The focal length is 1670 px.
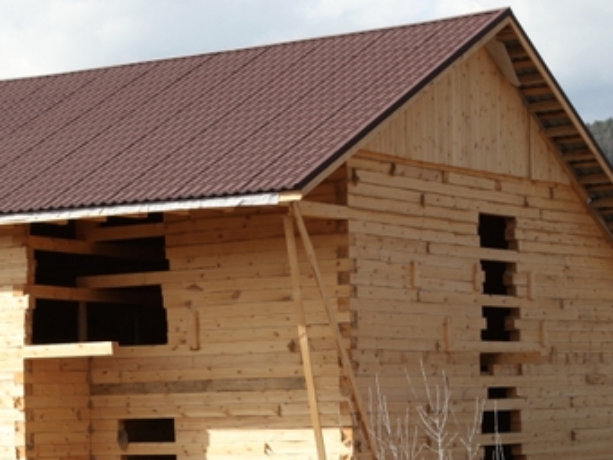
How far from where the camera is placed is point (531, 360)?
76.3 feet

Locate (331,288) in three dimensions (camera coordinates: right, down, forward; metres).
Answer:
(0.30, 0.69, 19.61)

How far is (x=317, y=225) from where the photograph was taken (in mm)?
19820

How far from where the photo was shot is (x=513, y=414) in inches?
907

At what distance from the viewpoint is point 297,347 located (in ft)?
64.5

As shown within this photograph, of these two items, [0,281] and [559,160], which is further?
[559,160]

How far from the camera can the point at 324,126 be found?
1988 cm

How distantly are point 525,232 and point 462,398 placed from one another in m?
3.15

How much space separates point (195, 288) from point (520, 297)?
5213 millimetres

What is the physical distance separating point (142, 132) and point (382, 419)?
533 cm

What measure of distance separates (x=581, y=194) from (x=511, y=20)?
380 centimetres

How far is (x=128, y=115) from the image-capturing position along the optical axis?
23.4 metres

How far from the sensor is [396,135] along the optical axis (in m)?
20.7

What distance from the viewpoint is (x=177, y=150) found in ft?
68.0

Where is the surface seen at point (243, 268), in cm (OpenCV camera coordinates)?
(-76, 47, 2018)

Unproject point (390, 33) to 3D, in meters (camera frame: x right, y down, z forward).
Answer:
(1.18, -2.75, 23.43)

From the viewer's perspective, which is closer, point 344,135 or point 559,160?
point 344,135

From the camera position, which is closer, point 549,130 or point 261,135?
point 261,135

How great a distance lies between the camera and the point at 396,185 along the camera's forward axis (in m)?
20.7

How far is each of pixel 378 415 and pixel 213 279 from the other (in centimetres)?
269

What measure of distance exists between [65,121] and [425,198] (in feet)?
19.6
